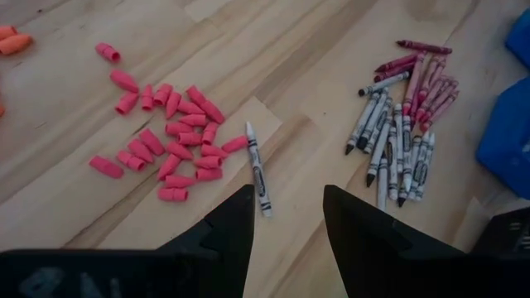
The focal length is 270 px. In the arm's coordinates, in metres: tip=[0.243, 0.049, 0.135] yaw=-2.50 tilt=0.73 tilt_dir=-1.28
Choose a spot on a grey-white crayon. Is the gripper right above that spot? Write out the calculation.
Grey-white crayon: pixel (251, 136)
Going straight down, the gripper lands at: (231, 221)
Gap right in the picture ≈ 0.015 m
Gap up in the picture ≈ 0.081 m
Picture right, in the arm's axes = (cos(yaw), sin(yaw)) = (cos(-2.50), sin(-2.50)) = (-0.801, -0.598)
Picture up, in the arm's axes = (-sin(yaw), cos(yaw)) = (0.598, -0.801)
Move = gap right · picture right + gap up · picture up = 0.015 · (-0.801, -0.598) + 0.081 · (0.598, -0.801) = (0.036, -0.074) m
Target = tip + move = (0.243, 0.049) + (0.036, -0.074) = (0.279, -0.025) m
Distance to move = √(0.036² + (-0.074)²) = 0.082 m
Lined up (within 0.02 m)? 0.082 ≥ 0.02, so no
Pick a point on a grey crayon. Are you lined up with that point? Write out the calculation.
Grey crayon: pixel (398, 78)
Going straight down, the gripper lands at: (231, 221)
Gap right in the picture ≈ 0.197 m
Gap up in the picture ≈ 0.175 m
Picture right, in the arm's axes = (cos(yaw), sin(yaw)) = (cos(-2.50), sin(-2.50)) = (-0.801, -0.598)
Picture up, in the arm's axes = (-sin(yaw), cos(yaw)) = (0.598, -0.801)
Move = gap right · picture right + gap up · picture up = 0.197 · (-0.801, -0.598) + 0.175 · (0.598, -0.801) = (-0.053, -0.258) m
Target = tip + move = (0.243, 0.049) + (-0.053, -0.258) = (0.190, -0.209) m
Distance to move = √((-0.053)² + (-0.258)²) = 0.263 m
Lined up (within 0.02 m)? 0.263 ≥ 0.02, so no
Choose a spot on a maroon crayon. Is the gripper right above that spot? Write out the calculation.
Maroon crayon: pixel (407, 44)
Going straight down, the gripper lands at: (231, 221)
Gap right in the picture ≈ 0.222 m
Gap up in the picture ≈ 0.232 m
Picture right, in the arm's axes = (cos(yaw), sin(yaw)) = (cos(-2.50), sin(-2.50)) = (-0.801, -0.598)
Picture up, in the arm's axes = (-sin(yaw), cos(yaw)) = (0.598, -0.801)
Move = gap right · picture right + gap up · picture up = 0.222 · (-0.801, -0.598) + 0.232 · (0.598, -0.801) = (-0.039, -0.319) m
Target = tip + move = (0.243, 0.049) + (-0.039, -0.319) = (0.204, -0.270) m
Distance to move = √((-0.039)² + (-0.319)²) = 0.321 m
Lined up (within 0.02 m)? 0.321 ≥ 0.02, so no
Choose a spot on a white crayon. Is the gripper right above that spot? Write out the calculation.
White crayon: pixel (398, 108)
Going straight down, the gripper lands at: (231, 221)
Gap right in the picture ≈ 0.191 m
Gap up in the picture ≈ 0.134 m
Picture right, in the arm's axes = (cos(yaw), sin(yaw)) = (cos(-2.50), sin(-2.50)) = (-0.801, -0.598)
Picture up, in the arm's axes = (-sin(yaw), cos(yaw)) = (0.598, -0.801)
Move = gap right · picture right + gap up · picture up = 0.191 · (-0.801, -0.598) + 0.134 · (0.598, -0.801) = (-0.073, -0.222) m
Target = tip + move = (0.243, 0.049) + (-0.073, -0.222) = (0.170, -0.173) m
Distance to move = √((-0.073)² + (-0.222)²) = 0.234 m
Lined up (within 0.02 m)? 0.234 ≥ 0.02, so no
